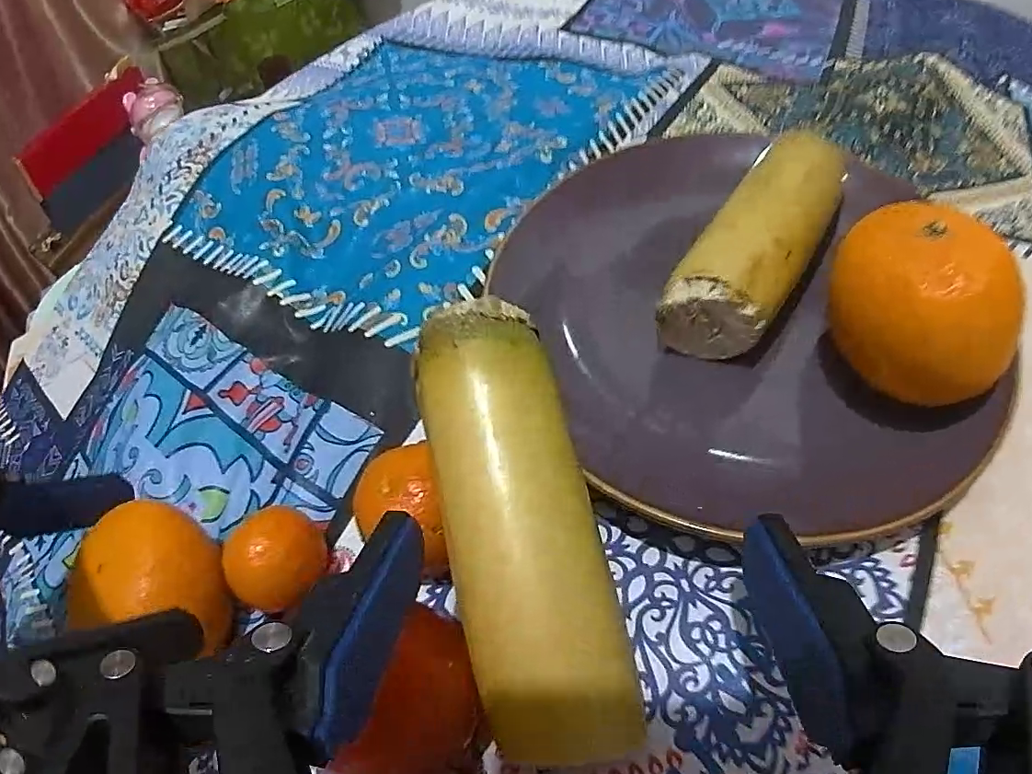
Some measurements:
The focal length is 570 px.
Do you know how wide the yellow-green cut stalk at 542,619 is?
34 millimetres
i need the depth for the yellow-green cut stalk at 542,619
113 millimetres
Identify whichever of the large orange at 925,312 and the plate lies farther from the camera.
The plate
